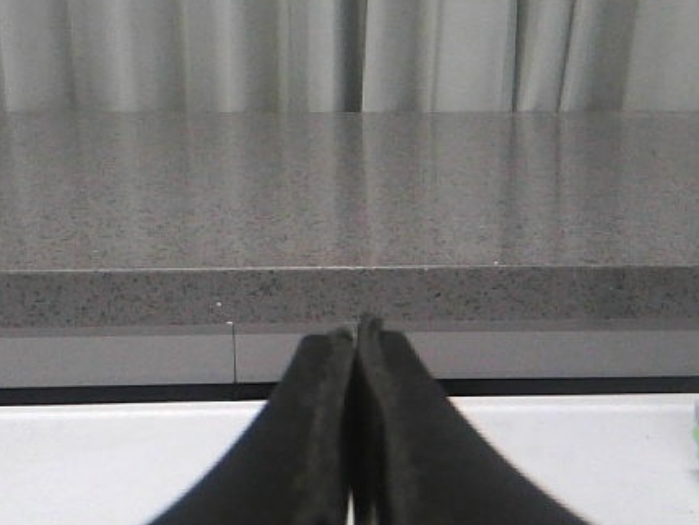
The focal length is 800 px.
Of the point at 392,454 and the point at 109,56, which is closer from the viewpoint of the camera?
the point at 392,454

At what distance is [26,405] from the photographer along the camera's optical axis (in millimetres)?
541

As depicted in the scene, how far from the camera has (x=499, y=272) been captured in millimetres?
505

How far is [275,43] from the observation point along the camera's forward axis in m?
1.004

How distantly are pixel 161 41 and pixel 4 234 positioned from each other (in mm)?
508

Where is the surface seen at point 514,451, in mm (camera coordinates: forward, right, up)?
(485, 97, -111)

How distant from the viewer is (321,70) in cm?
100.1

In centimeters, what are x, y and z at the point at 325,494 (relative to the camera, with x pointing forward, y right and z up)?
(7.3, -0.2, -2.1)

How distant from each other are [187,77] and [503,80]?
407 mm

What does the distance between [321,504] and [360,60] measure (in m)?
0.985

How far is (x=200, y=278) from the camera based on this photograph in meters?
0.508

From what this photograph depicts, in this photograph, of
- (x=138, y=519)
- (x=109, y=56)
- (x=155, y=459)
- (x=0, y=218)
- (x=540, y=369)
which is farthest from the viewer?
(x=109, y=56)

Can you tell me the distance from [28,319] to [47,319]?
0.012 m

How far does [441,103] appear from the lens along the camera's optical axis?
3.399 feet

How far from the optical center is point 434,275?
506 millimetres

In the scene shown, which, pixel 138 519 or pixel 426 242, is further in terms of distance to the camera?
pixel 426 242

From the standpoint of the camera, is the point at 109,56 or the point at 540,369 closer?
the point at 540,369

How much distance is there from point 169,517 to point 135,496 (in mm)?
406

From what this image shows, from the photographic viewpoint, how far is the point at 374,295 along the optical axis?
513 mm

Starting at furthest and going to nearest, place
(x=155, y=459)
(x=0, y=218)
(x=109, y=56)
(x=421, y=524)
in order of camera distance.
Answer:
(x=109, y=56) > (x=0, y=218) > (x=155, y=459) > (x=421, y=524)

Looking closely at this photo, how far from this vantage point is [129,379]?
0.543 meters

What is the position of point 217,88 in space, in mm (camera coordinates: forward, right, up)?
(1000, -167, 220)

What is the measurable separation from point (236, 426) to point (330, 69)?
596mm
